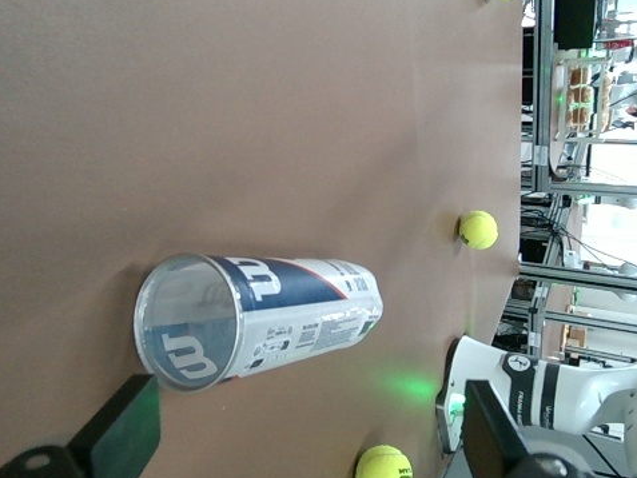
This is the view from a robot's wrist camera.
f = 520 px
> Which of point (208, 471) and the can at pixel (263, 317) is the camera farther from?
point (208, 471)
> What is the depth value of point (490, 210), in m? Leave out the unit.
1.129
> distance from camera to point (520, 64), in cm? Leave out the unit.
126.4
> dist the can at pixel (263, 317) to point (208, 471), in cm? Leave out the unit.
14.8
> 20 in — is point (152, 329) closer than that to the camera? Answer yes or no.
Yes.
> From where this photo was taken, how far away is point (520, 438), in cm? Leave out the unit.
12.1
